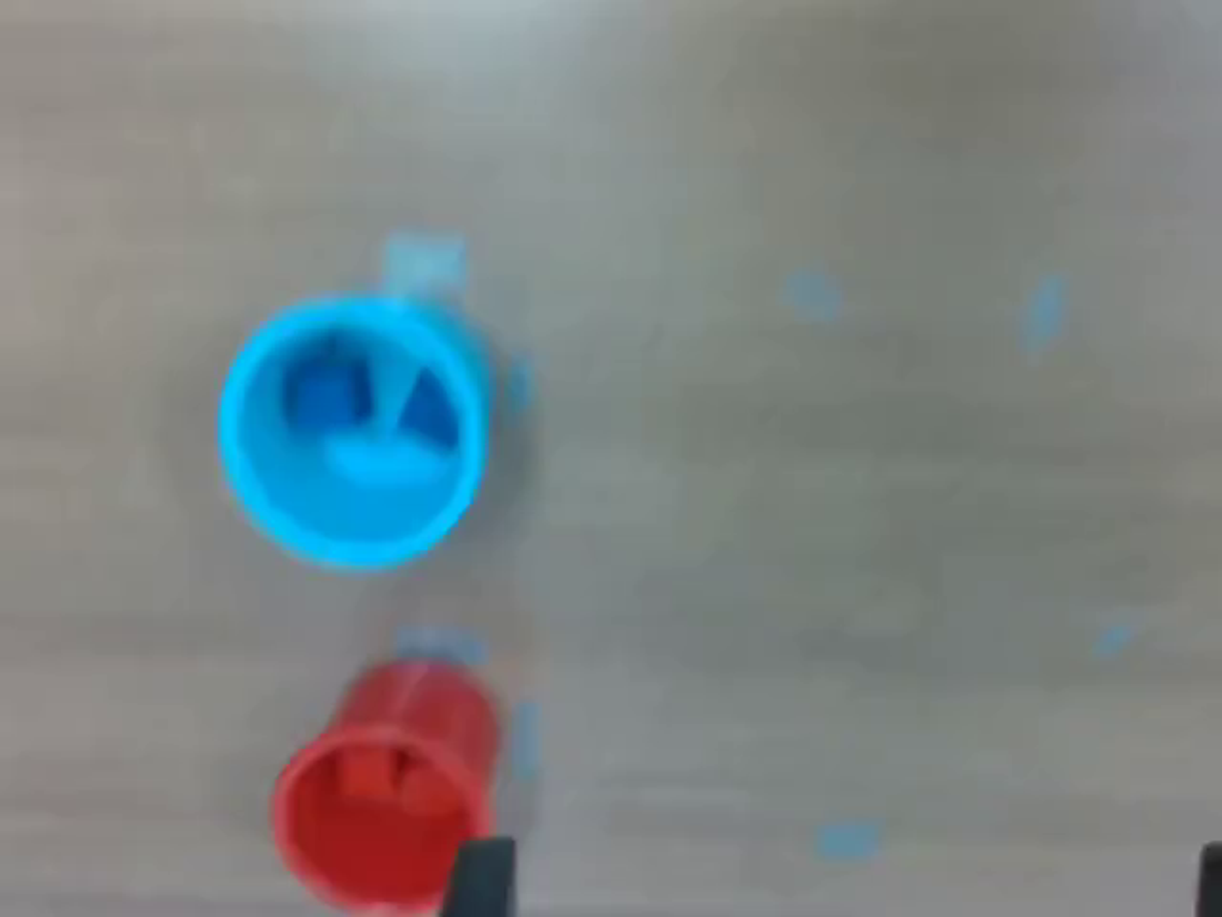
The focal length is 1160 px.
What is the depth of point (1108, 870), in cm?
57.4
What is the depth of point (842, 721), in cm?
55.2
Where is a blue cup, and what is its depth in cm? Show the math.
Pixel: (354, 421)
Edge pixels: (221, 414), (488, 447)
Span in pixels = √((488 − 221)² + (447 − 414)²) = 269 px
Physical span ≈ 10.1 cm
Distance from the camera = focal length × physical span ÷ span in pixels = 1160 × 10.1 ÷ 269 = 43.6 cm
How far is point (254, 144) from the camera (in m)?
0.467
